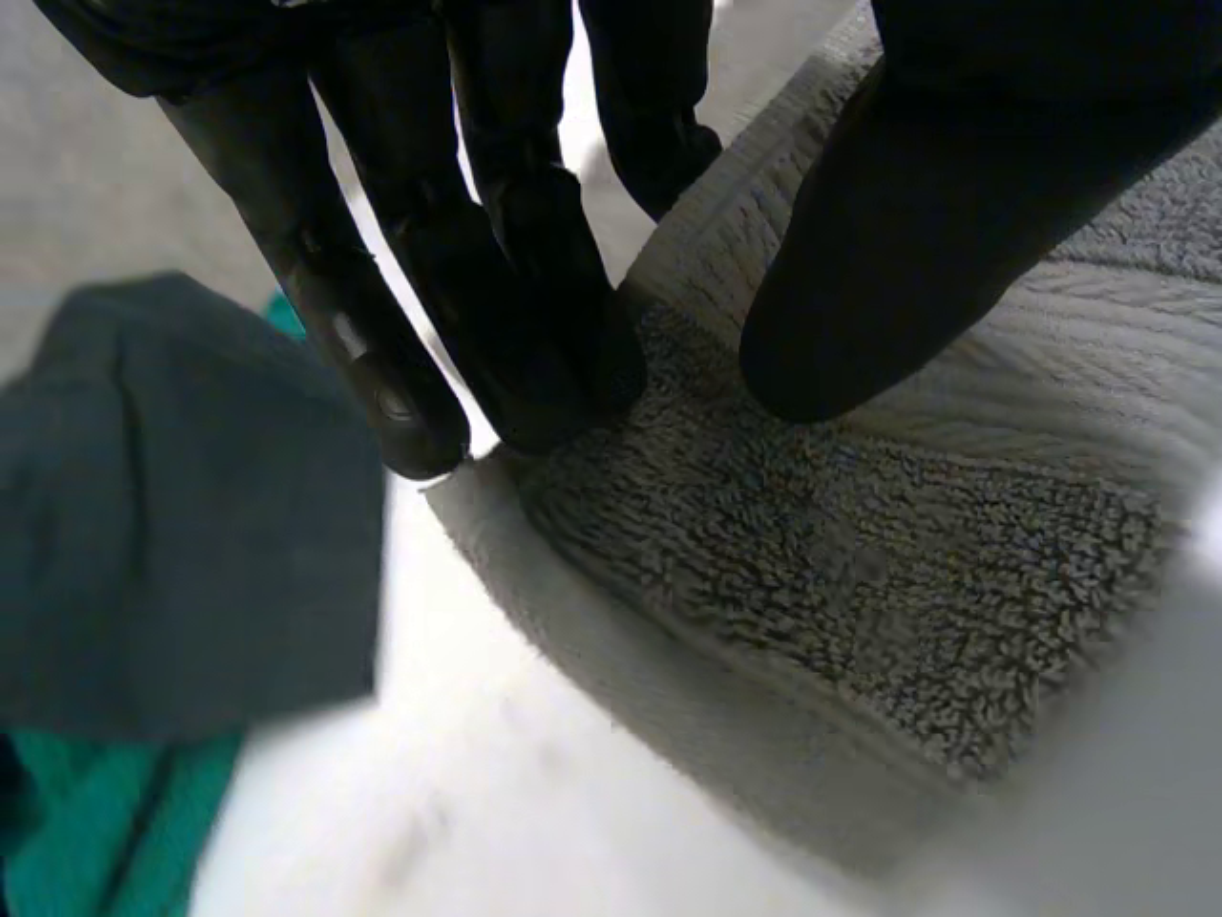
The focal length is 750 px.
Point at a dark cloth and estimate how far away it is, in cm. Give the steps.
Pixel: (193, 486)
Edge pixels: (191, 281), (191, 740)
Apparent span = 740 − 281 = 459 px
Actual span ≈ 18.0 cm
Depth = focal length × actual span / apparent span = 750 × 18.0 / 459 = 29.4 cm
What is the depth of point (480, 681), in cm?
21.3
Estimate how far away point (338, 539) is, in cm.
28.5
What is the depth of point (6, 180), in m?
0.544
